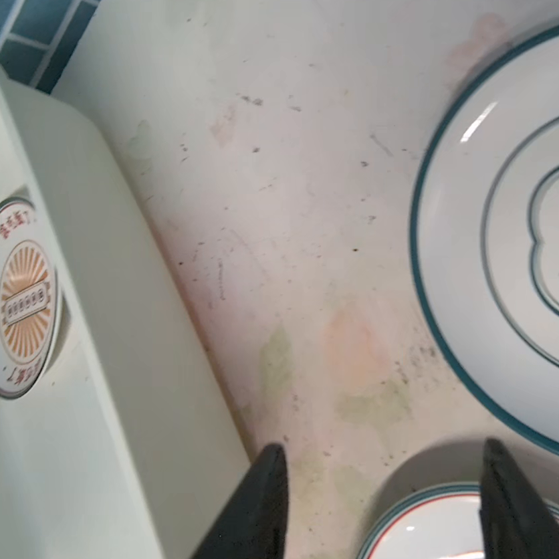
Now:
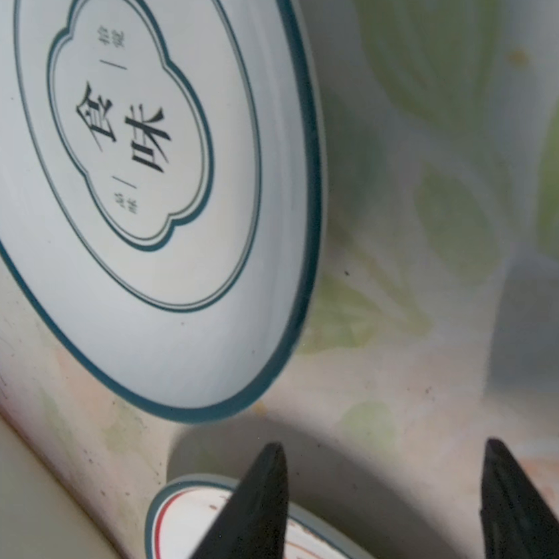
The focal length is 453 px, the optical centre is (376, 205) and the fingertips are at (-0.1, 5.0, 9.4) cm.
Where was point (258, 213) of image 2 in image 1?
out of view
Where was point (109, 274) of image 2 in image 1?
[502, 310]
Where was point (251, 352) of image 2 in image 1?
out of view
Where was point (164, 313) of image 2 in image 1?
[552, 365]
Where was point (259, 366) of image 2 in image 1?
out of view
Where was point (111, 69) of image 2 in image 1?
out of view
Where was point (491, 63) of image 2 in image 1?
out of view
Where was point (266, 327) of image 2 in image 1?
out of view
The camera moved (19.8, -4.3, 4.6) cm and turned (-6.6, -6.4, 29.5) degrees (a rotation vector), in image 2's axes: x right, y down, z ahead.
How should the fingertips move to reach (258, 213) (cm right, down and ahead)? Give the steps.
Same point in image 1: out of view, so can't triangulate
Depth ≈ 12.4 cm
Right of the camera = (x − centre x) × depth ÷ focal length = (258 − 376) × 12.4 ÷ 453 = -3.2 cm
Down from the camera = (y − centre y) × depth ÷ focal length = (213 − 205) × 12.4 ÷ 453 = 0.2 cm
Offset = (right, down, depth) − fingertips = (-3.2, 0.2, 12.4) − (-0.1, 5.0, 9.4) = (-3.1, -4.8, 3.0) cm
Is that point where the fingertips would close? no
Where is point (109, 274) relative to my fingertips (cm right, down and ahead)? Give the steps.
Same point in image 1: (502, 310)
Lens distortion: small
With the camera's turn undone = (502, 310) rotated by (6.6, 6.4, -29.5) degrees = (578, 171)
Disparity in x = 578 − 109 = 469 px
Pixels from centre = 578 − 376 = 202 px
Depth = (focal length × move right − pixels from centre × move ahead) ÷ disparity = (453 × 19.8 − 202 × 4.6) ÷ 469 = (8969.4 − 929.2) ÷ 469 = 8040.2 ÷ 469 = 17.1 cm
Right of the camera ≈ -10.1 cm
Down from the camera ≈ 2.4 cm
Offset = (right, down, depth) − fingertips = (-10.1, 2.4, 17.1) − (-0.1, 5.0, 9.4) = (-10.0, -2.6, 7.7) cm
Is that point where the fingertips would close? no
